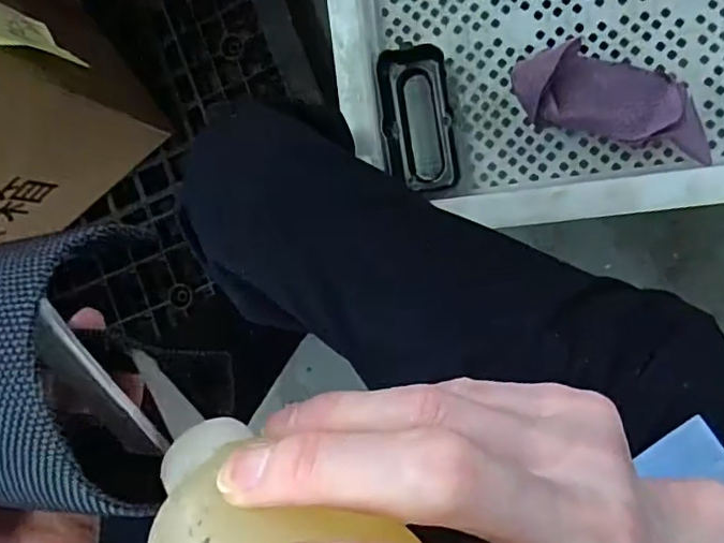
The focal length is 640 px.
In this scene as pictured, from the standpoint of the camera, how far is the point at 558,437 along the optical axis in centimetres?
17.0

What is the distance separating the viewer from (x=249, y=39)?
899 millimetres

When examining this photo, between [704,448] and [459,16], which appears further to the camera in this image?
[459,16]

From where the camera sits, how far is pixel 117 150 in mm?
860

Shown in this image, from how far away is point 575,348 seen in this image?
0.367 m

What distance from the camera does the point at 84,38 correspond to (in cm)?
90.9

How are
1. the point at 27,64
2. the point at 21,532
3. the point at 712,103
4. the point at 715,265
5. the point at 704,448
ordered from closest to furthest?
1. the point at 21,532
2. the point at 704,448
3. the point at 712,103
4. the point at 27,64
5. the point at 715,265

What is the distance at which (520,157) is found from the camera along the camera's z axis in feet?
1.556

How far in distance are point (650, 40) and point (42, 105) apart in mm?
622

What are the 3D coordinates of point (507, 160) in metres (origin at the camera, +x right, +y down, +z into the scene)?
(0.111, -0.084, 0.476)

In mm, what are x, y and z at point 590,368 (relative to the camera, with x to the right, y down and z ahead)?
(133, 56, 361)

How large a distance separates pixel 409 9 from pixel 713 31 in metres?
0.222

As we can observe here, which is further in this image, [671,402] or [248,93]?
[248,93]

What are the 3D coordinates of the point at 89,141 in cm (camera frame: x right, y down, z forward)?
(-33.7, -16.2, 81.5)

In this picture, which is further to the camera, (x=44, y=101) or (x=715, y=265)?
(x=715, y=265)

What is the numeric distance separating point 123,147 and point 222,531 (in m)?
0.795

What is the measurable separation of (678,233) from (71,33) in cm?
89.0

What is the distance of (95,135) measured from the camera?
817 millimetres

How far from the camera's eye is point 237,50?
904 mm

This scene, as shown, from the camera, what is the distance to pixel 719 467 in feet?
1.127

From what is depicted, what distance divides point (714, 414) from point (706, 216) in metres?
0.607

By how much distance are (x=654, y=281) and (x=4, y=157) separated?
85.3cm

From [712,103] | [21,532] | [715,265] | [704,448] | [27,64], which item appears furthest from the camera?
[715,265]
